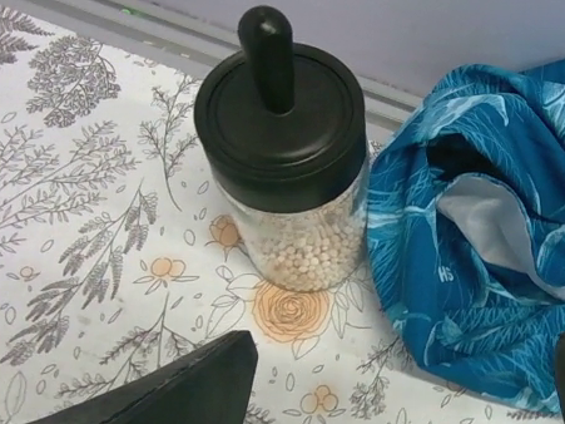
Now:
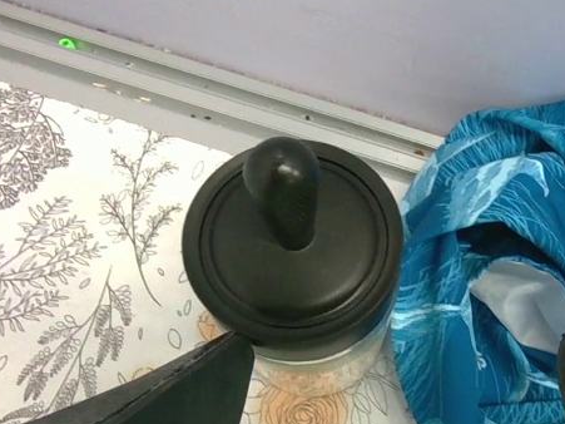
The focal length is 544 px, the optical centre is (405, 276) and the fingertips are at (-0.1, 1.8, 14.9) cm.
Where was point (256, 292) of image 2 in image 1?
[246, 145]
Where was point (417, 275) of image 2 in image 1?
[392, 185]
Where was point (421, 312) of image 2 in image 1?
[394, 217]
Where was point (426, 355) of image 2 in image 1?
[396, 252]
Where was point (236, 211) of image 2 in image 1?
[238, 85]
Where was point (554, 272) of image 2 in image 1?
[511, 191]
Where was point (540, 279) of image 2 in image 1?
[498, 195]
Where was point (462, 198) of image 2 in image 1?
[431, 119]
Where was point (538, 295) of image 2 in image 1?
[497, 211]
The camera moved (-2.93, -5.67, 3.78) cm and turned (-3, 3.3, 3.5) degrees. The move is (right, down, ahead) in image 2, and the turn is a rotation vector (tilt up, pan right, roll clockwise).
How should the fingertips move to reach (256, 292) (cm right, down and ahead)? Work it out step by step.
Same point in image 1: (246, 145)
Lens distortion: small
With the camera's turn undone = (246, 145) rotated by (3, -3.3, -3.5) degrees = (200, 123)
Parallax in y = 123 − 292 = -169 px
Pixels from centre = 123 − 276 = -153 px
Depth = (focal length × move down − pixels from centre × move ahead) / parallax = (544 × (-5.67) − (-153) × 3.78) / (-169) = (-3084.48 − (-578.34)) / (-169) = -2506.14 / (-169) = 14.8 cm
Right of the camera = (x − centre x) × depth / focal length = (256 − 405) × 14.8 / 544 = -4.1 cm
Down from the camera = (y − centre y) × depth / focal length = (292 − 276) × 14.8 / 544 = 0.4 cm
From the fingertips = (right, down, depth) − fingertips = (-4.1, 0.4, 14.8) − (-0.1, 1.8, 14.9) = (-4.0, -1.4, -0.1) cm
Between the fingers? maybe
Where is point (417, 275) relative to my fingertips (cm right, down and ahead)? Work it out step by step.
Same point in image 1: (392, 185)
Lens distortion: small
With the camera's turn undone = (392, 185) rotated by (3, -3.3, -3.5) degrees = (354, 157)
Parallax in y = 157 − 275 = -118 px
Pixels from centre = 157 − 276 = -119 px
Depth = (focal length × move down − pixels from centre × move ahead) / parallax = (544 × (-5.67) − (-119) × 3.78) / (-118) = (-3084.48 − (-449.82)) / (-118) = -2634.66 / (-118) = 22.3 cm
Right of the camera = (x − centre x) × depth / focal length = (417 − 405) × 22.3 / 544 = 0.5 cm
Down from the camera = (y − centre y) × depth / focal length = (275 − 276) × 22.3 / 544 = 0.0 cm
From the fingertips = (right, down, depth) − fingertips = (0.5, 0.0, 22.3) − (-0.1, 1.8, 14.9) = (0.6, -1.8, 7.4) cm
Between the fingers? no
